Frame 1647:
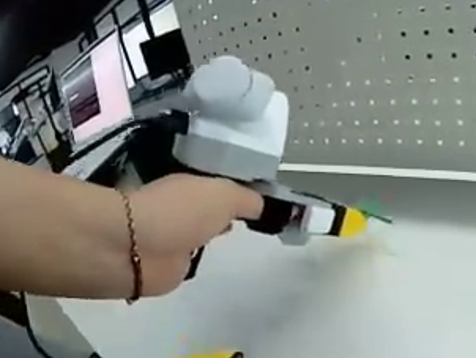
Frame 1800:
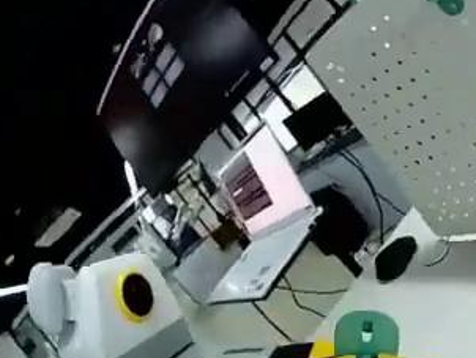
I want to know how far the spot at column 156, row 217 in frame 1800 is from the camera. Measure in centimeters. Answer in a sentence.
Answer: The camera sees the spot at column 156, row 217 in frame 1800 at a depth of 580.6 cm.
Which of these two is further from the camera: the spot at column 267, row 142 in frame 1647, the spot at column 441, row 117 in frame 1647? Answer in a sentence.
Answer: Comparing the spot at column 267, row 142 in frame 1647 with the spot at column 441, row 117 in frame 1647, the object at greater depth is the spot at column 441, row 117 in frame 1647.
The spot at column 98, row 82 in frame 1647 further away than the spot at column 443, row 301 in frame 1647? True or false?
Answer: true
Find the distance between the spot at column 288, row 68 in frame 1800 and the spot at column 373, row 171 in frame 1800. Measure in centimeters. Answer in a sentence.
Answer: The distance separating the spot at column 288, row 68 in frame 1800 and the spot at column 373, row 171 in frame 1800 is roughly 311.8 cm.
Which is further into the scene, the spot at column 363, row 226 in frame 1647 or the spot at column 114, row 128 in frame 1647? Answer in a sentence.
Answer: Between the spot at column 363, row 226 in frame 1647 and the spot at column 114, row 128 in frame 1647, the more distant from the lens is the spot at column 114, row 128 in frame 1647.
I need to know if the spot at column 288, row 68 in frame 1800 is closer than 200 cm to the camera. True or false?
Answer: false
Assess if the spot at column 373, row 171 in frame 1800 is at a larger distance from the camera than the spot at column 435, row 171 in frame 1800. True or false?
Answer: true
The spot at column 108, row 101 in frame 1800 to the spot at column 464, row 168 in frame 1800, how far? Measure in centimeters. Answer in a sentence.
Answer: A straight line from the spot at column 108, row 101 in frame 1800 to the spot at column 464, row 168 in frame 1800 would be 95.5 cm long.
